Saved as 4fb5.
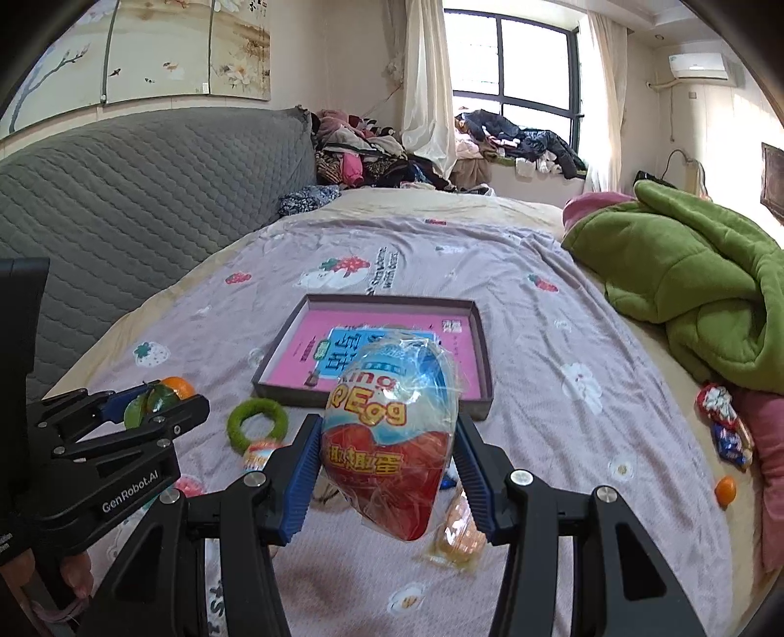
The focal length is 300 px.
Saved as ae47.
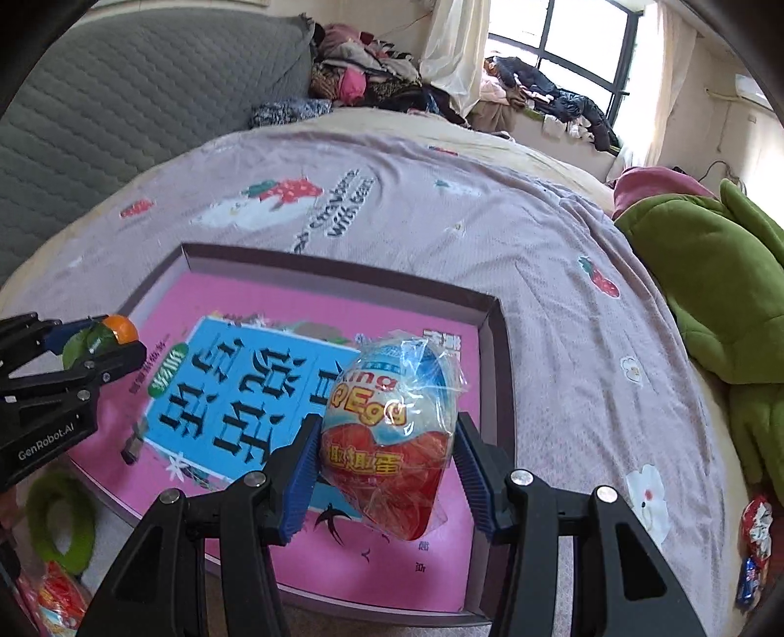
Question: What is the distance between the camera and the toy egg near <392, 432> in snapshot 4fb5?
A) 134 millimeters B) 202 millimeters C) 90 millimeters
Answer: C

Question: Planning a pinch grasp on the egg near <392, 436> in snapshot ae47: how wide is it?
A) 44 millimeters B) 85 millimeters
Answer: A

